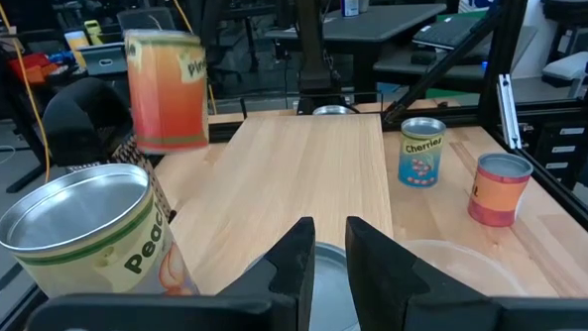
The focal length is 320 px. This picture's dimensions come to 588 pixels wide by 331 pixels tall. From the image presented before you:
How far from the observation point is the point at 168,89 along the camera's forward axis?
0.277 m

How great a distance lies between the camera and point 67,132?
0.341 meters

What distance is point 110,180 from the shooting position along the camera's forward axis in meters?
0.178

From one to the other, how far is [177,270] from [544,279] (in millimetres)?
404

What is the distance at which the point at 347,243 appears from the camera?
99 mm

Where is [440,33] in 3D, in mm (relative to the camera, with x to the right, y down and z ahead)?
(479, -431, 1041)

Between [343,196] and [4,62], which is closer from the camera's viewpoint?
[343,196]

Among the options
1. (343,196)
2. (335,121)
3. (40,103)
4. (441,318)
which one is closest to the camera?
(441,318)

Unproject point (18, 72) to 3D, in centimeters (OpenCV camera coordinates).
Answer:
(-180.8, -60.7, 212.4)

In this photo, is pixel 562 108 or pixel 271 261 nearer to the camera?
pixel 271 261

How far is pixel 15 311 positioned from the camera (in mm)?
389

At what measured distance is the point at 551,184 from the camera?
50.2 centimetres

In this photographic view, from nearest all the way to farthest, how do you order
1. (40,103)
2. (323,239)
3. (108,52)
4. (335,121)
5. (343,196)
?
(323,239)
(343,196)
(335,121)
(108,52)
(40,103)

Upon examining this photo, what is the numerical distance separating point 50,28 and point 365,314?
441.6 centimetres

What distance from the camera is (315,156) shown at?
14.52 inches

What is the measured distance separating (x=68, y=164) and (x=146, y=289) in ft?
0.884

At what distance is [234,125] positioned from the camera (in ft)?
2.642

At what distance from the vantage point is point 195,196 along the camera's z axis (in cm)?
32.4

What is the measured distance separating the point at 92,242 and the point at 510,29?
72.4 centimetres

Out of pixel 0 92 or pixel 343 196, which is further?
pixel 0 92

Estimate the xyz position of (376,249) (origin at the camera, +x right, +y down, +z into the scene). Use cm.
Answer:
(2.0, 2.1, 7.9)

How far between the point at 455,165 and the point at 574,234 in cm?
20.5

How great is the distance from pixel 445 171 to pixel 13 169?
3797 mm
